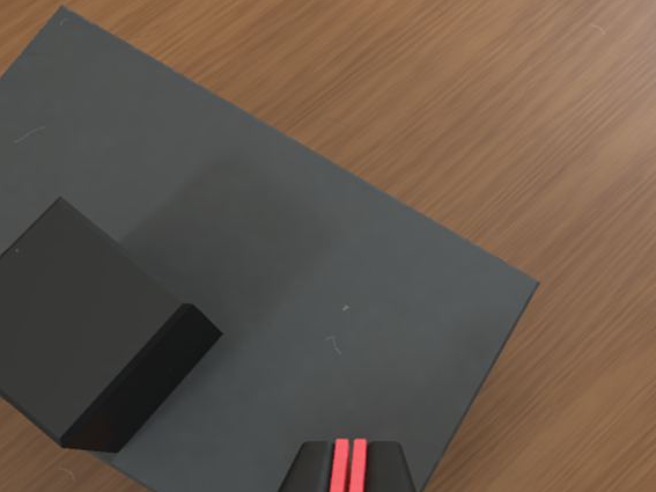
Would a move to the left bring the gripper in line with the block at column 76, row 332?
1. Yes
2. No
1.
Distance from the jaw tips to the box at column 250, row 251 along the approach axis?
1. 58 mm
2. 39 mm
1.
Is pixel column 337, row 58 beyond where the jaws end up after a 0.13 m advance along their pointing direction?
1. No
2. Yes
2.
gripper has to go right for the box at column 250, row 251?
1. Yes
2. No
2.
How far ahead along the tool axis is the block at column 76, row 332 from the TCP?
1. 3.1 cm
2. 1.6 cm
2.
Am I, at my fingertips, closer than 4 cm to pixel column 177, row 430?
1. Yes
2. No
2.
